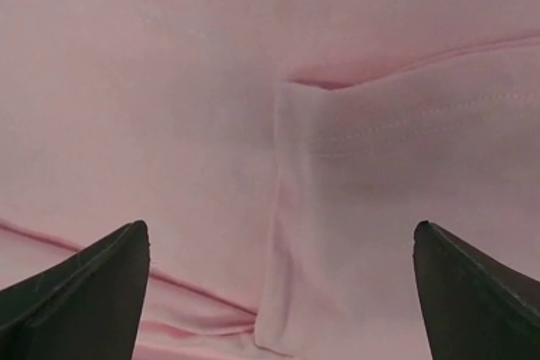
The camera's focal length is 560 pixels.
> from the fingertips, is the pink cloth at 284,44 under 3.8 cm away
No
